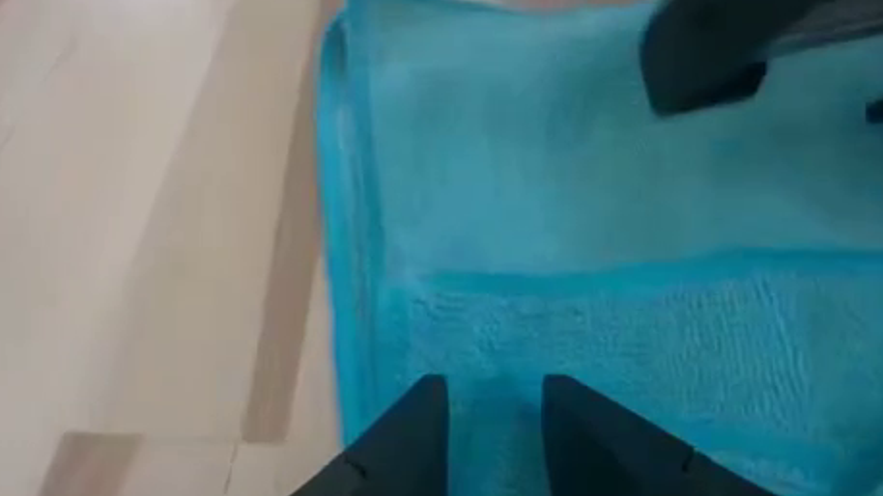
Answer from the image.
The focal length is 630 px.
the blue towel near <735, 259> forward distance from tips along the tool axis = 1.2 inches
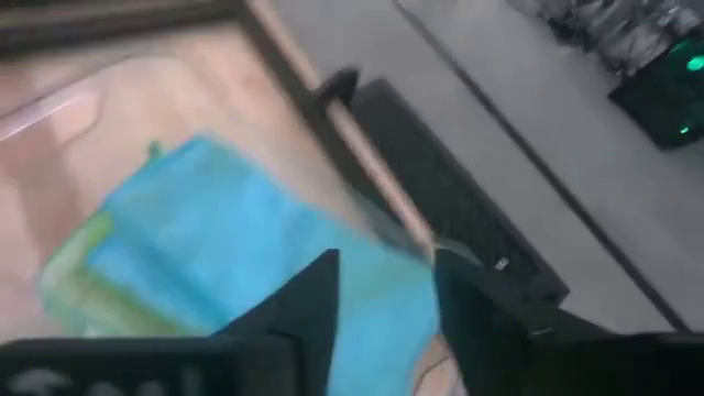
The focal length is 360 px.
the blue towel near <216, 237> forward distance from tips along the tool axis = 3.0 inches
